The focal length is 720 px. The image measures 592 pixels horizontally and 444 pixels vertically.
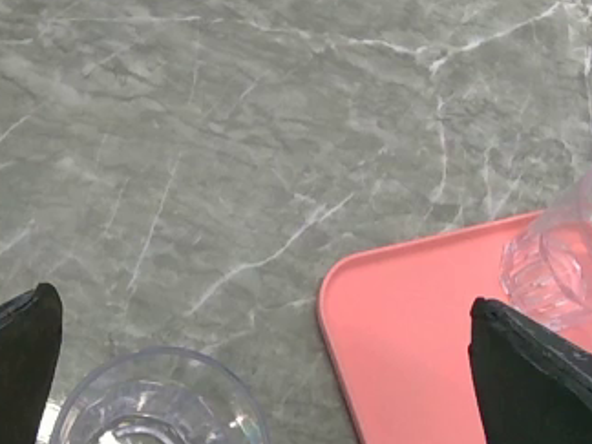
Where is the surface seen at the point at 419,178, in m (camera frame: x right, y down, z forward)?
(0.081, -0.029, 0.471)

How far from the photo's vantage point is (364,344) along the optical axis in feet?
1.335

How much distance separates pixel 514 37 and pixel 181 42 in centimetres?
26.5

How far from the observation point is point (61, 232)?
1.240ft

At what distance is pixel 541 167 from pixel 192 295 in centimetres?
27.3

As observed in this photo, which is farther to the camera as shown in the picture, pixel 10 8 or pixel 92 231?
pixel 10 8

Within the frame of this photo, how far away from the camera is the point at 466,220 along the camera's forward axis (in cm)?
47.0

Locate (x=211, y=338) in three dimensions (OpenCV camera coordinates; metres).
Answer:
(-0.045, 0.063, 0.382)

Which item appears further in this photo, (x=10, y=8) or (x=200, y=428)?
(x=10, y=8)

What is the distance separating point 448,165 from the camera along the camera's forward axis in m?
0.483

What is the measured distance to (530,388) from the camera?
0.367 feet

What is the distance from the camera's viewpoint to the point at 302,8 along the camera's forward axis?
1.627 feet

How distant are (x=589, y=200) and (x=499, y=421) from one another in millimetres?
416

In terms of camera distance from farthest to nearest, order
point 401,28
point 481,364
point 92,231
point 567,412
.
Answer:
point 401,28 → point 92,231 → point 481,364 → point 567,412

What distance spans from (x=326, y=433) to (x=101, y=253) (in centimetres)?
15.4

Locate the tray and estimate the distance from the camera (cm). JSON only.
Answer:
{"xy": [432, 386], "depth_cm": 41.1}

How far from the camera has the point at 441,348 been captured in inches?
16.62

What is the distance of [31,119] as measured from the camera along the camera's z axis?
0.398 metres
